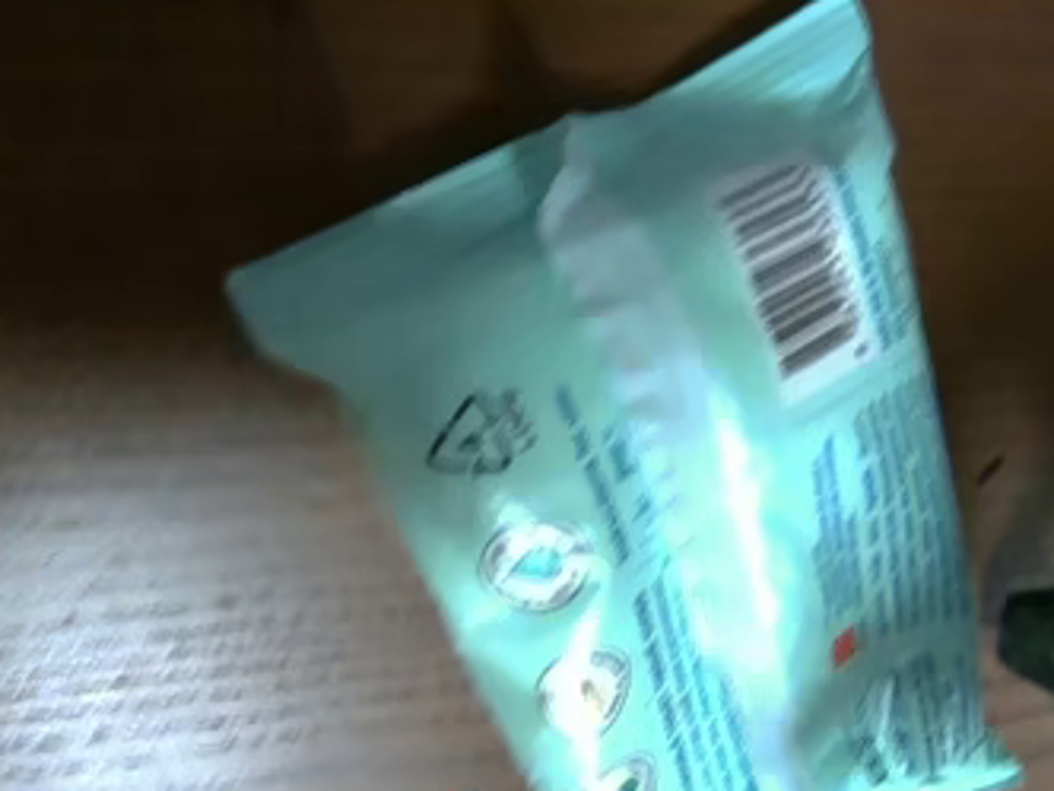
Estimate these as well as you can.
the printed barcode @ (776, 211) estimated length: 25 mm
